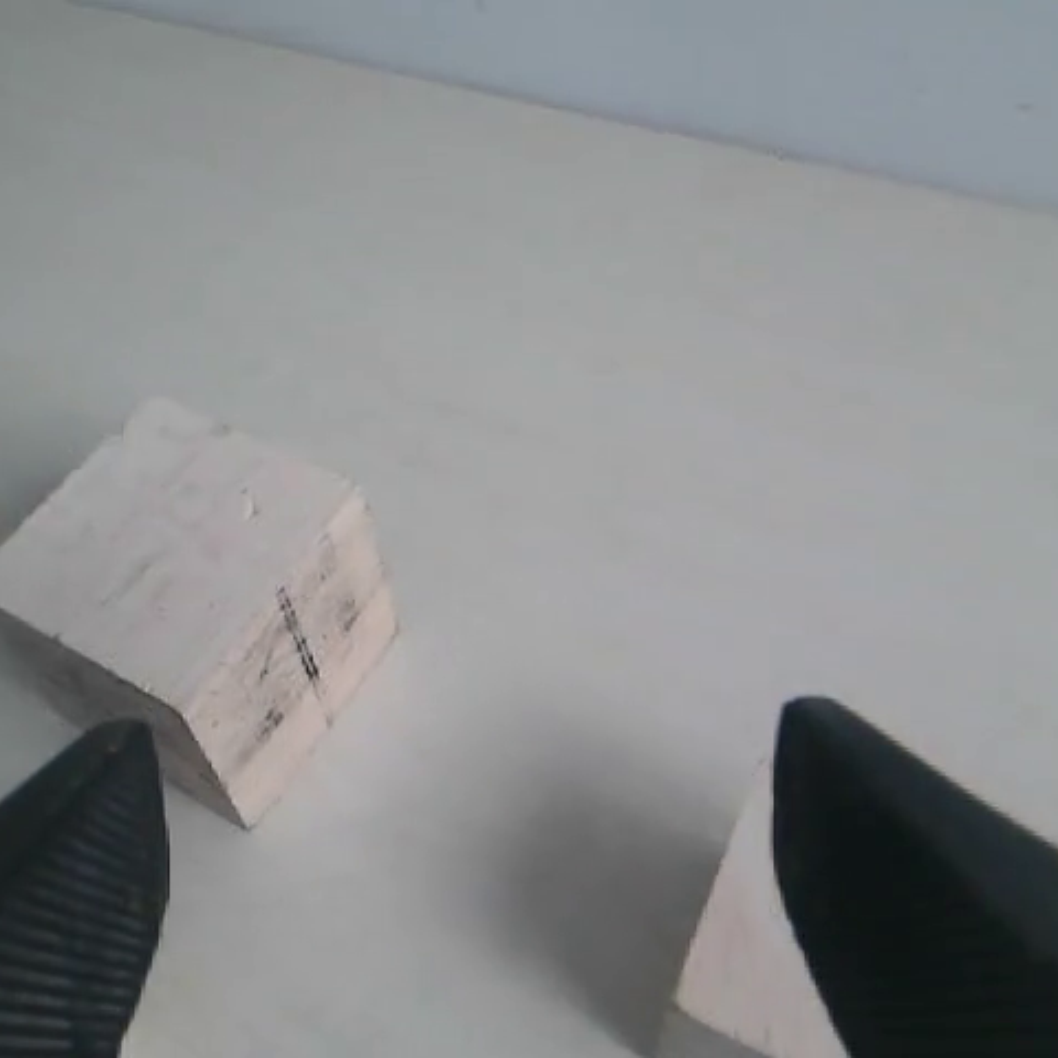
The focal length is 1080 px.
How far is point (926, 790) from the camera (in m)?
0.094
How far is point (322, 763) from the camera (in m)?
0.335
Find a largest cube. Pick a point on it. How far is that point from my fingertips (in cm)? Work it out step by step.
Where the fingertips would meet: at (462, 791), depth ≈ 12.0 cm
Largest cube: at (195, 589), depth ≈ 28.4 cm
Ahead = object depth - fingertip depth = 28.4 - 12.0 = 16.4 cm
Right of the fingertips ≈ -6.8 cm
Down from the fingertips ≈ -0.7 cm
Distance = √(ahead² + right² + down²) = √(16.4² + (-6.8)² + (-0.7)²) = 17.8 cm
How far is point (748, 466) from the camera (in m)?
0.394
